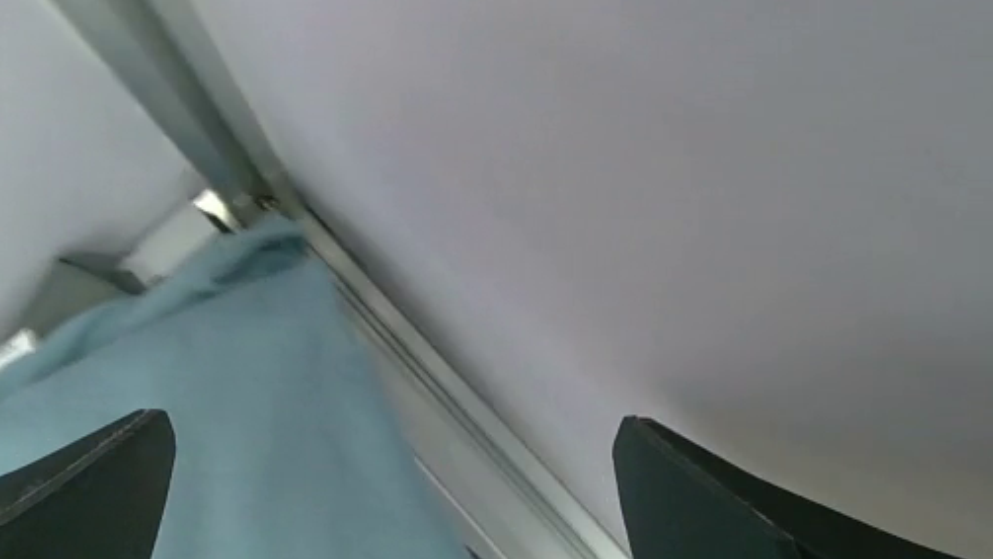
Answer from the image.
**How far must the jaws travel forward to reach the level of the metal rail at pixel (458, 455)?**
7.8 cm.

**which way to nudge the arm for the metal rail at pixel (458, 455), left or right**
Right.

